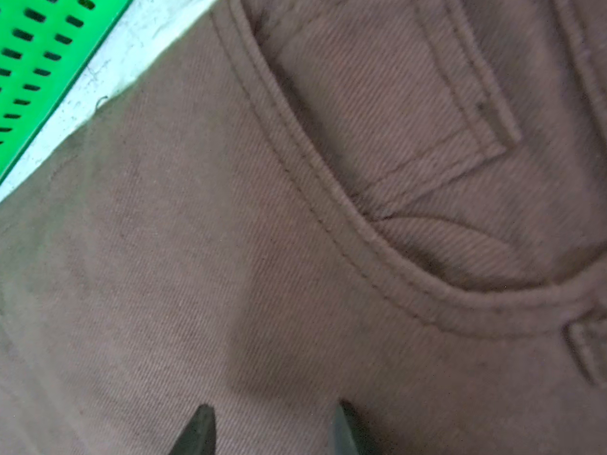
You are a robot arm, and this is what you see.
- Along the horizontal axis, is the end effector right of the brown cloth at [414, 197]?
[A] Yes [B] No
- B
- Would moving the gripper ahead by 10mm carry its fingertips past the brown cloth at [414, 197]?
[A] No [B] Yes
- A
